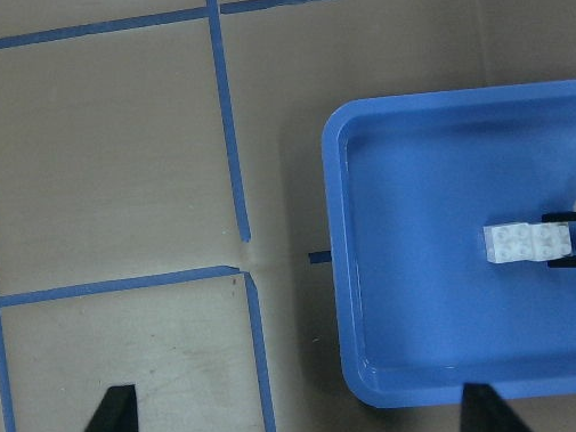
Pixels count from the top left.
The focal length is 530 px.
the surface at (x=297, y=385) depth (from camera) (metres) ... 0.489
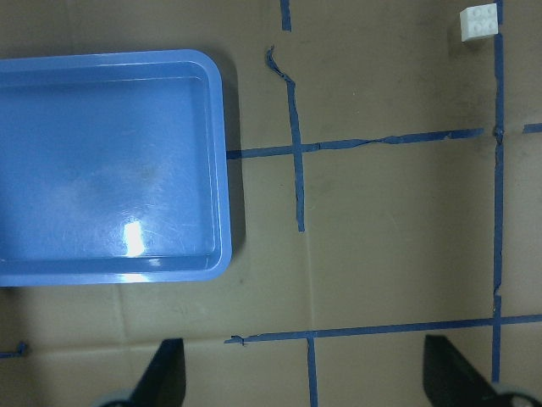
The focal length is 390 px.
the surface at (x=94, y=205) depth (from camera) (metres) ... 0.491
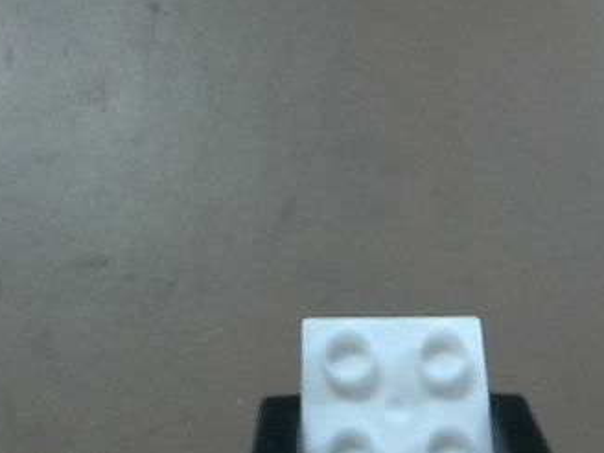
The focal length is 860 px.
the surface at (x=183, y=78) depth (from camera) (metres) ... 0.277
